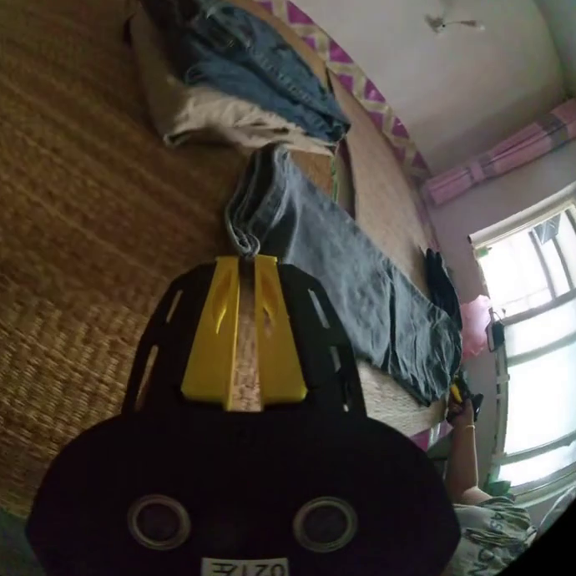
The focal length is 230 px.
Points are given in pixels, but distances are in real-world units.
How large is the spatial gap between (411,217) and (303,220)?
1113 millimetres

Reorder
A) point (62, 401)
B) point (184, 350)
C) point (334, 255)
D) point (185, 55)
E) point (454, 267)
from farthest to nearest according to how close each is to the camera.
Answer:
point (454, 267) > point (334, 255) > point (185, 55) > point (62, 401) > point (184, 350)

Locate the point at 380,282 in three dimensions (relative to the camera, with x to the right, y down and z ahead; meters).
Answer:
(0.202, -0.008, 0.504)

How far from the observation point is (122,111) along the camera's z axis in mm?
160

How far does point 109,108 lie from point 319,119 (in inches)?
13.80

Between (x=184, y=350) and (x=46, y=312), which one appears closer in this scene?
(x=184, y=350)

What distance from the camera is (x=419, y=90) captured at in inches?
54.09

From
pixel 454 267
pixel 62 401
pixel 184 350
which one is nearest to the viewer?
pixel 184 350

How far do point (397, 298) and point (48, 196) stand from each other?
2.172 ft

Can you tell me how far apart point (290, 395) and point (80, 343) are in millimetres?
142

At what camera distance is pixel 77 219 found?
12.5 centimetres

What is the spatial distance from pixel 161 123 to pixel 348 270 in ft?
1.113

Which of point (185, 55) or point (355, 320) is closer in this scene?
point (185, 55)

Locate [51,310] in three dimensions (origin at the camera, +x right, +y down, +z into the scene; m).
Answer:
(-0.150, 0.021, 0.104)

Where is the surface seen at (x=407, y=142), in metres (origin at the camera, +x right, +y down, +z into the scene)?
(1.189, -1.305, 1.827)

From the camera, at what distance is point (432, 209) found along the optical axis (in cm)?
202.7

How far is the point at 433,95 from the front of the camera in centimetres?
137.8

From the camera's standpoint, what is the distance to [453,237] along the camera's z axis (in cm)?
182.9

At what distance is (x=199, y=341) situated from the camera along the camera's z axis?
7.6 centimetres

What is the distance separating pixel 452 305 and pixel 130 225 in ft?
3.838

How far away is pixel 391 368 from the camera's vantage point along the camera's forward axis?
45.2 centimetres

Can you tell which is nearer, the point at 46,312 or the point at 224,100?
the point at 46,312

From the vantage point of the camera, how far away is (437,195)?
6.352ft
